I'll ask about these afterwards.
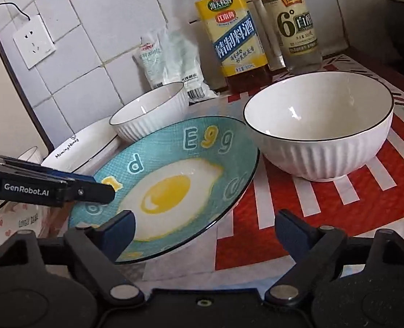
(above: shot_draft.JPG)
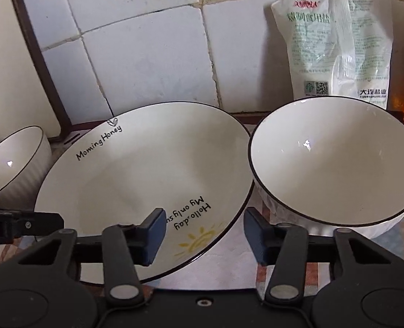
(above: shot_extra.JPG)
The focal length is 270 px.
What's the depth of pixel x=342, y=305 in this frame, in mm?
49 millimeters.
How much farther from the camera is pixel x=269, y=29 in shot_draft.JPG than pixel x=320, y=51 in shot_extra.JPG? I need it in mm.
194 millimeters.
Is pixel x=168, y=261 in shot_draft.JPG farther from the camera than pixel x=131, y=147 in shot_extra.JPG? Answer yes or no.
No.
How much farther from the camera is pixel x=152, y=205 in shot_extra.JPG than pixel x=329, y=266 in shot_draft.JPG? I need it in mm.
151 millimeters.
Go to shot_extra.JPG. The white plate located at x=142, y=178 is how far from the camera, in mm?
249 millimeters.
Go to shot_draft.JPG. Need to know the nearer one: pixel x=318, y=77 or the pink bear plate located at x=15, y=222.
Pixel x=318, y=77.
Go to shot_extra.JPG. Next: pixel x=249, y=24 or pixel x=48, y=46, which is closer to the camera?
Pixel x=249, y=24.
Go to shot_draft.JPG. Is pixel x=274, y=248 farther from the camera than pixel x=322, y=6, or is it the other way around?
Pixel x=322, y=6.
